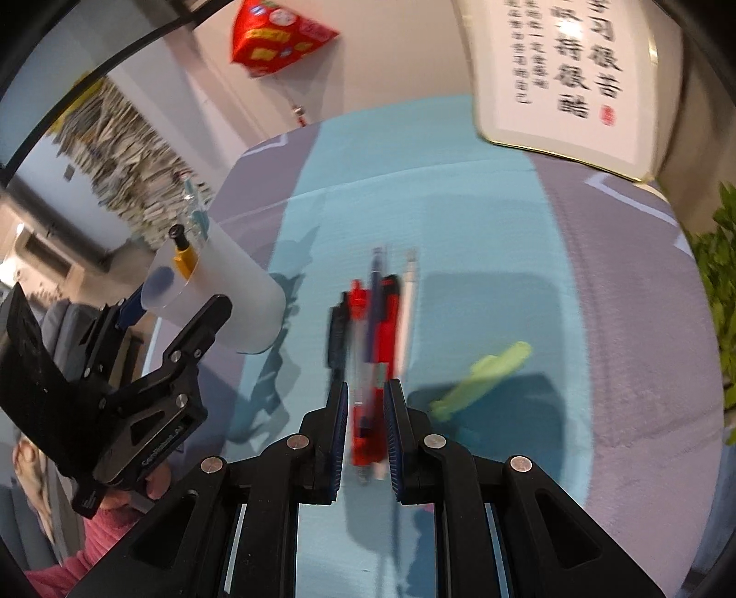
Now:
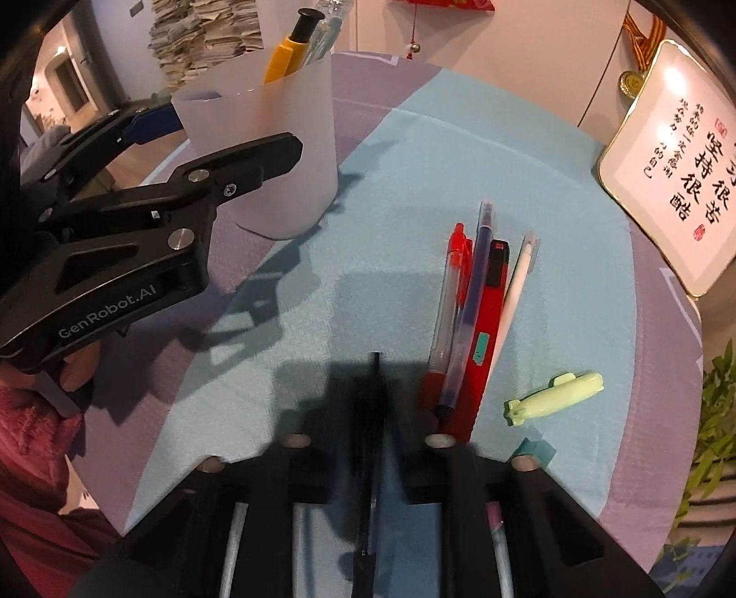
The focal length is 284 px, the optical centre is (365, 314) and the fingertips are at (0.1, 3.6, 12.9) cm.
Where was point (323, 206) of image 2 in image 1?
[279, 315]
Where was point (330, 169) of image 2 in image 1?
[268, 288]
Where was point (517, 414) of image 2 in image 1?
[436, 413]
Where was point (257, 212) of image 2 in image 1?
[239, 341]
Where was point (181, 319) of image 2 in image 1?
[224, 429]
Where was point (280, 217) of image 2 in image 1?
[255, 338]
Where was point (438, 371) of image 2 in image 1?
[359, 403]
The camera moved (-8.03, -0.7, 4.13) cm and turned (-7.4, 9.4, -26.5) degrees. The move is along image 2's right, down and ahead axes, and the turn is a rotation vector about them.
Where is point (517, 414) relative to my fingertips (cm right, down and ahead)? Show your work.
In image 1: (436, 413)
Lens distortion: too large to triangulate
Depth ≈ 11.3 cm
Right of the camera ≈ 7.1 cm
Down from the camera ≈ 4.7 cm
Offset = (right, down, depth) - fingertips = (7.1, 4.7, 11.3) - (0.1, 3.6, 12.9) = (7.0, 1.1, -1.6) cm
Would closing now pinch that exact spot? no
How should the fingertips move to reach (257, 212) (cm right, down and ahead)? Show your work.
In image 1: (239, 341)
Lens distortion: too large to triangulate
Depth ≈ 13.7 cm
Right of the camera ≈ -5.8 cm
Down from the camera ≈ -5.4 cm
Offset = (right, down, depth) - fingertips = (-5.8, -5.4, 13.7) - (0.1, 3.6, 12.9) = (-5.9, -9.0, 0.8) cm
Would closing now pinch that exact spot? no
